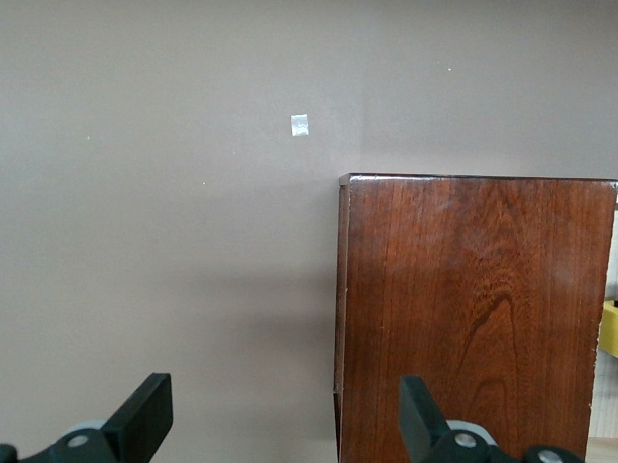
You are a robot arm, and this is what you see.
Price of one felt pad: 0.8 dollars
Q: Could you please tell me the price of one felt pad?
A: One felt pad costs 0.8 dollars.
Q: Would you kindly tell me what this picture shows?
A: The picture shows a glossy, dark brown wooden panel or cabinet-like object in front of a plain grey surface, with two black gripper fingers at the bottom.
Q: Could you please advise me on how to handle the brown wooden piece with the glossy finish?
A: Please grip it gently but firmly and avoid scraping its polished surface or its worn edges.
Q: Need to know the nearer one: pixel (8, 344) or the point at (472, 315).
A: the point at (472, 315)
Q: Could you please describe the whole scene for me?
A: A glossy reddish-brown wooden object with visible grain stands on the right, in front of a plain greyish surface bearing a small pale square. Two black gripper fingers reach in from the bottom corners. Part of something yellow can be seen at the right edge.
